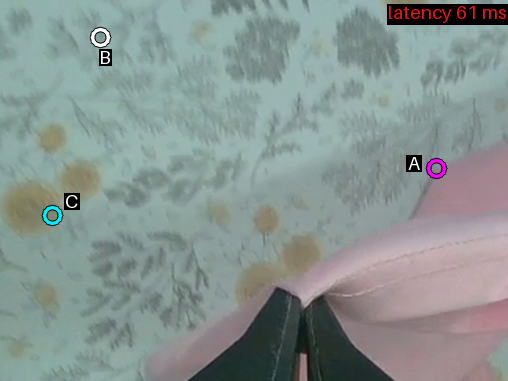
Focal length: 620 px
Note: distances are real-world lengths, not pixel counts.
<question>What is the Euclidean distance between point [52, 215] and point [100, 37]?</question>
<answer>14.9cm</answer>
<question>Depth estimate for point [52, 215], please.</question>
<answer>46.6cm</answer>
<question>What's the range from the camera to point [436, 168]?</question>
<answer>50.8cm</answer>
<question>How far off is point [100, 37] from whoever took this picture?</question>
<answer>50.7cm</answer>
